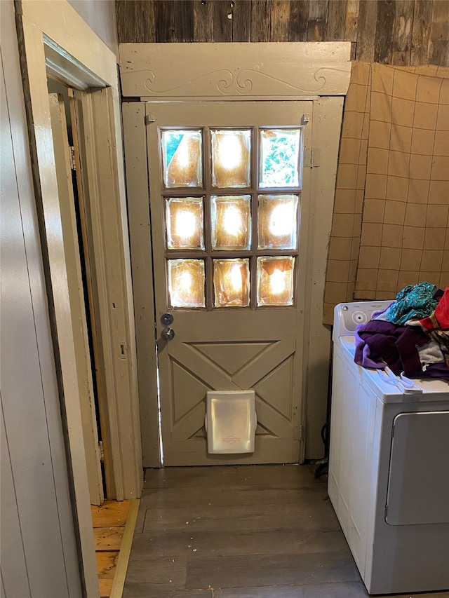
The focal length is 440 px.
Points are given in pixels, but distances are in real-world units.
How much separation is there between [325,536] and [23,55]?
2182 mm

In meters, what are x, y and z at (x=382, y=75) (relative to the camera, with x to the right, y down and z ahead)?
(0.73, -1.03, 2.03)

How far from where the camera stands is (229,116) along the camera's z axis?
209cm

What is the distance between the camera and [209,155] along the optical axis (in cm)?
214

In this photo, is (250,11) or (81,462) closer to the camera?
(81,462)

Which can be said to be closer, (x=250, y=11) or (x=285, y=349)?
(x=250, y=11)

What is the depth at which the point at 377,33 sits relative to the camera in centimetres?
205

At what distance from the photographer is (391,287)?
2.27 m

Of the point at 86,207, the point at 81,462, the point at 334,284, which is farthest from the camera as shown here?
the point at 334,284

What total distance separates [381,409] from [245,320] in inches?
37.2

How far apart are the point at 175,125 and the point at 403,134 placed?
3.56 ft

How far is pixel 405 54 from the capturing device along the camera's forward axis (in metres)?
2.08

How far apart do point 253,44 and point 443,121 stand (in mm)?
962

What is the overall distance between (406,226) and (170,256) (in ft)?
3.92

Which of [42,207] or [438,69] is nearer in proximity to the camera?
[42,207]

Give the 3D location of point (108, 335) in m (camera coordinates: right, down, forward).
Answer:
(-0.55, 0.17, 2.08)

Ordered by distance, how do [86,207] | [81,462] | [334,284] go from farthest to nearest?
[334,284] → [86,207] → [81,462]

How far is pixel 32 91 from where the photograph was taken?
1.02 m

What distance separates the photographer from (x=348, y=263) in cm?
226

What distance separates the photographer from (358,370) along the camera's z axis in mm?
1792

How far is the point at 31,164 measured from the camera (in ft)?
3.37

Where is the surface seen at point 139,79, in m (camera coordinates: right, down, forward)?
(-0.39, -1.01, 2.04)

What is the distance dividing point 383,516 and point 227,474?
1029mm
